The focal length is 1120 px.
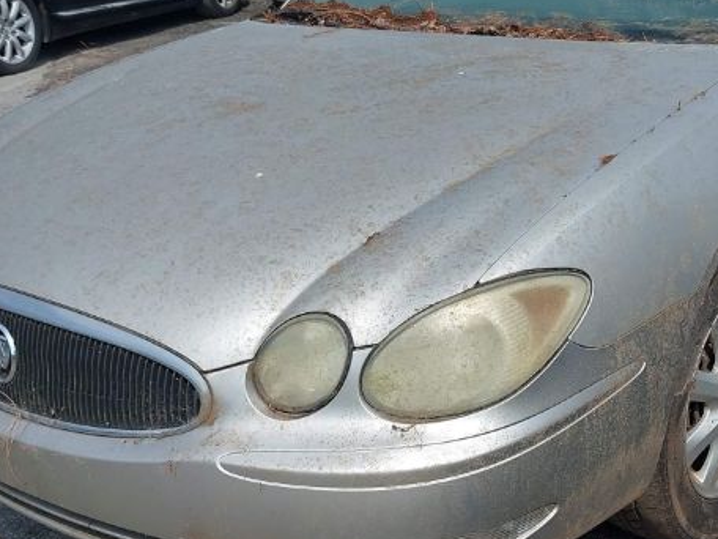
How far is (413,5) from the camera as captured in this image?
3.52 meters

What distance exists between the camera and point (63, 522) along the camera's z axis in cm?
233

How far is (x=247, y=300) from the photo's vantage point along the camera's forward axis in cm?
210

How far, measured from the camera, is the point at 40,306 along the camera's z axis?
2262 millimetres

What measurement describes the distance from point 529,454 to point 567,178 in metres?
0.57

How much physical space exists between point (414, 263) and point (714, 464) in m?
1.01

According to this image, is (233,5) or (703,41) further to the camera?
(233,5)

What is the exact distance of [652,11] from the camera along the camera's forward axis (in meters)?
3.07

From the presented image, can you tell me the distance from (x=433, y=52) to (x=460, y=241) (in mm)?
1125

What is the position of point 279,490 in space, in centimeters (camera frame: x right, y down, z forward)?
(-14, 39, 201)

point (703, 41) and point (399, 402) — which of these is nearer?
point (399, 402)

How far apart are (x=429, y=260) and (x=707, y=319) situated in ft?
2.28

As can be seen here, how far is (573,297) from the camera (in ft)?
6.86

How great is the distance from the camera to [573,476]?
6.95 feet

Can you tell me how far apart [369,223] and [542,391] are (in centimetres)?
48

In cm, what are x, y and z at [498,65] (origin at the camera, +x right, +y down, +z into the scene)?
(37, -54, 292)

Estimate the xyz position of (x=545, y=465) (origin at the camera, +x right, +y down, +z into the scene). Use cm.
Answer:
(34, 36, 206)

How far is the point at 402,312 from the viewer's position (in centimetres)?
203

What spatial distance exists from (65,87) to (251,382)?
175 centimetres

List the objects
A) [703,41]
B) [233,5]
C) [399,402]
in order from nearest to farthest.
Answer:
[399,402] < [703,41] < [233,5]

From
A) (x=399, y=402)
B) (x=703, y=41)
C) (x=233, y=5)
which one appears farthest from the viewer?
(x=233, y=5)

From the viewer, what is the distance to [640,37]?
2.98m

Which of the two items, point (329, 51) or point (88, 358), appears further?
point (329, 51)
